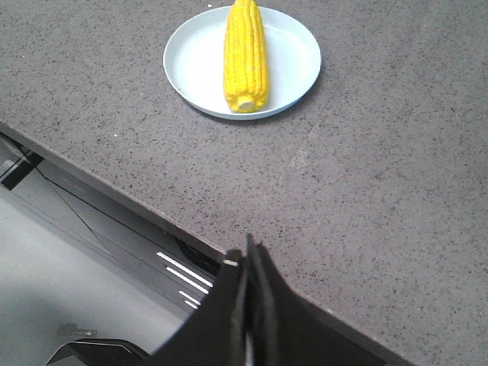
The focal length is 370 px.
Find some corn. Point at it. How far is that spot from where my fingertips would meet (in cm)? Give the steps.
Where the fingertips would meet: pixel (251, 277), depth ≈ 11.7 cm
Corn: pixel (246, 75), depth ≈ 38.5 cm
Forward = object depth - fingertip depth = 38.5 - 11.7 = 26.8 cm
Right of the fingertips ≈ 0.2 cm
Down from the fingertips ≈ -13.3 cm
Distance = √(forward² + right² + down²) = √(26.8² + 0.2² + (-13.3)²) = 29.9 cm
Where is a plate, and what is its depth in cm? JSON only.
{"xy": [194, 51], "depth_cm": 47.0}
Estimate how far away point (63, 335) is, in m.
1.056
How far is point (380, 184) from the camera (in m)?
0.373
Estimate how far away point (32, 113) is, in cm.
42.1
